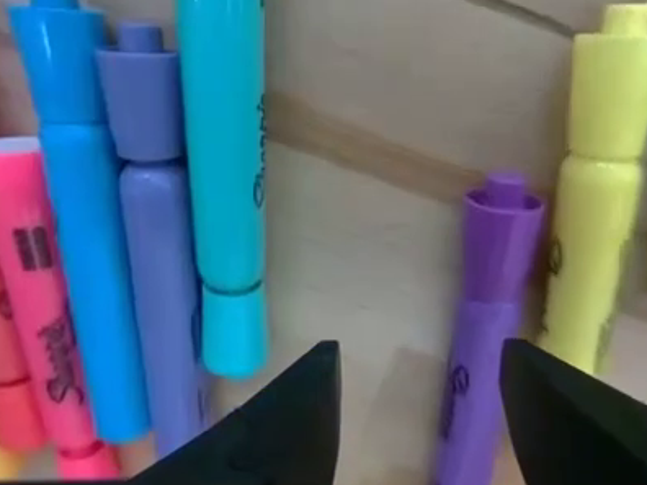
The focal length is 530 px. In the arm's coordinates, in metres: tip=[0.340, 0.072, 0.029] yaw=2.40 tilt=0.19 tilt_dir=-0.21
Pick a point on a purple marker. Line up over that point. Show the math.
Purple marker: pixel (476, 371)
Where the gripper would land: (443, 291)
Gap right in the picture ≈ 0.010 m
Gap up in the picture ≈ -0.017 m
Picture right, in the arm's axes = (cos(yaw), sin(yaw)) = (cos(2.40), sin(2.40)) = (-0.737, 0.675)
Picture up, in the arm's axes = (-sin(yaw), cos(yaw)) = (-0.675, -0.737)
Move = gap right × picture right + gap up × picture up = 0.010 × (-0.737, 0.675) + (-0.017) × (-0.675, -0.737) = (0.004, 0.019) m
Goal = tip + move = (0.340, 0.072) + (0.004, 0.019) = (0.344, 0.091) m
Distance to move = √(0.004² + 0.019²) = 0.019 m
Lined up before moving (within 0.02 m)? 0.019 < 0.02, so yes
